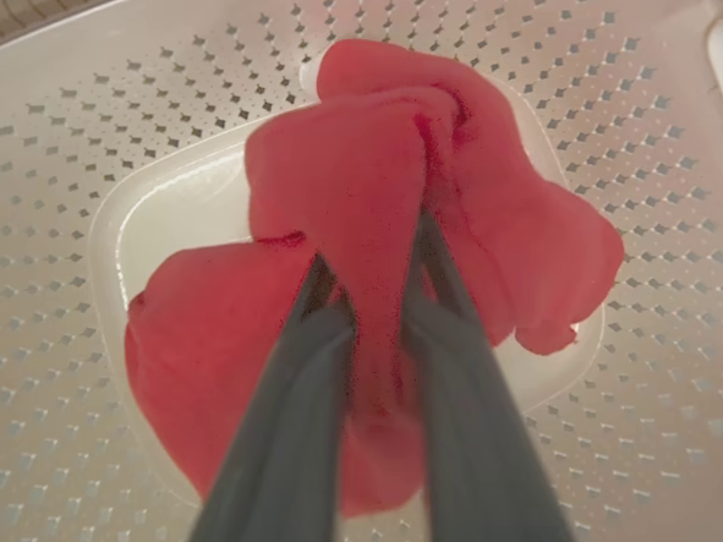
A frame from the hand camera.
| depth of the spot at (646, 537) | 21.9 cm. |
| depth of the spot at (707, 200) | 24.8 cm. |
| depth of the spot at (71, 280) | 27.7 cm. |
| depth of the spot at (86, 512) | 24.1 cm. |
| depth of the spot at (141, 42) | 22.0 cm. |
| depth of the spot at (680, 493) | 23.1 cm. |
